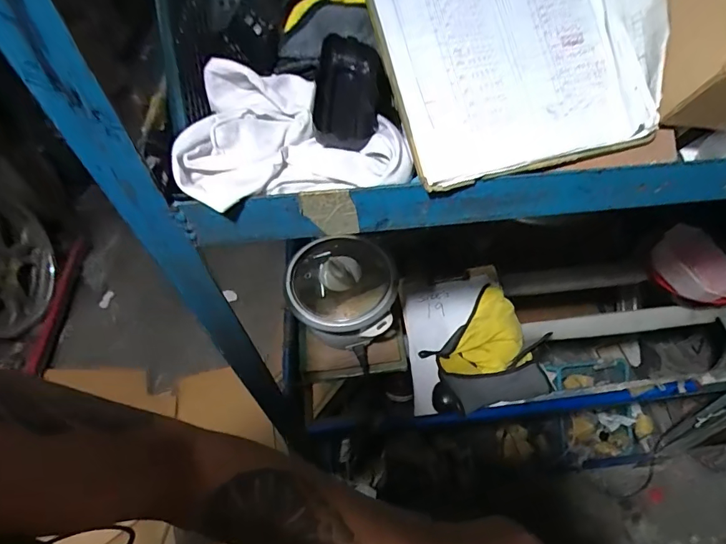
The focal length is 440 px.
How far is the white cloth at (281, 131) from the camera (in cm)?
37.3
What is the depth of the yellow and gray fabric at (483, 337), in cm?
88.2
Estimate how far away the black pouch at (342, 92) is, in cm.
38.7
